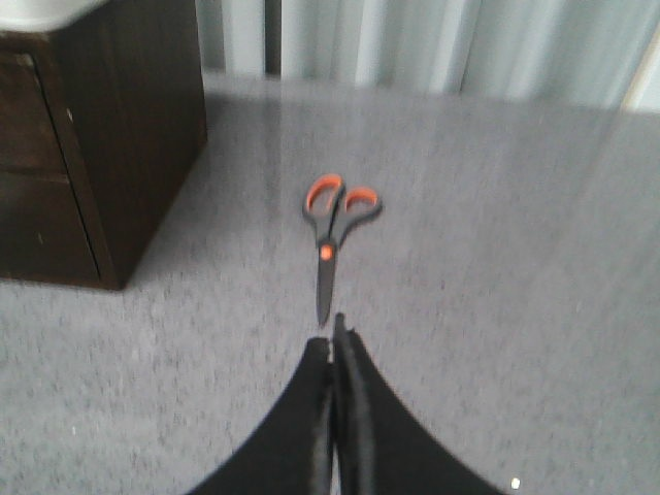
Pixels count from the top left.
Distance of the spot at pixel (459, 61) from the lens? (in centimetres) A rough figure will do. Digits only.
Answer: 73
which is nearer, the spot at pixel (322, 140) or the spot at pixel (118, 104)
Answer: spot at pixel (118, 104)
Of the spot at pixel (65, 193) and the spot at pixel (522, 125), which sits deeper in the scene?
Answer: spot at pixel (522, 125)
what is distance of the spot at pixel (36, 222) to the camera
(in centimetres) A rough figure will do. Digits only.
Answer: 36
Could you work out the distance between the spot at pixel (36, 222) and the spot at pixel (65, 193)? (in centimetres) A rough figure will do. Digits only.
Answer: 4
